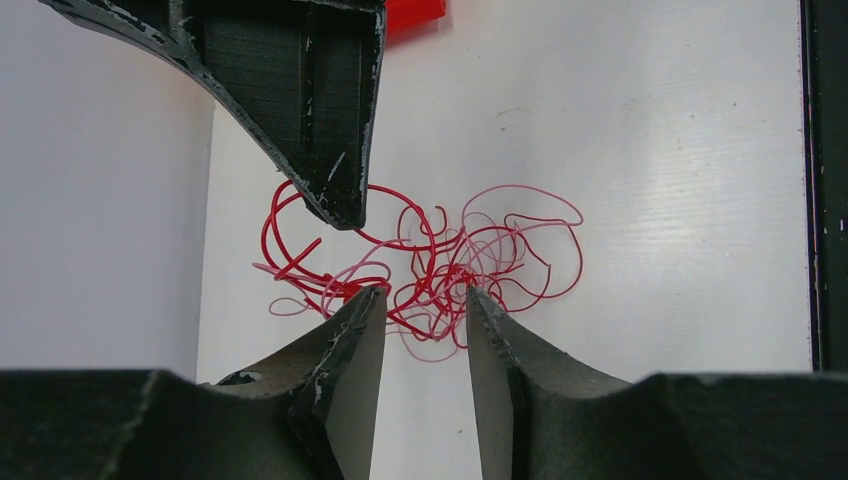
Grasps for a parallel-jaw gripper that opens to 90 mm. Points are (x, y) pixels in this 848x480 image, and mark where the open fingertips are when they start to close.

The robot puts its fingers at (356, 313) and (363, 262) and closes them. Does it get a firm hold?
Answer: Yes

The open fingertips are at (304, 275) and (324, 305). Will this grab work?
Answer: No

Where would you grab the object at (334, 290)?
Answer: [[342, 270], [342, 308]]

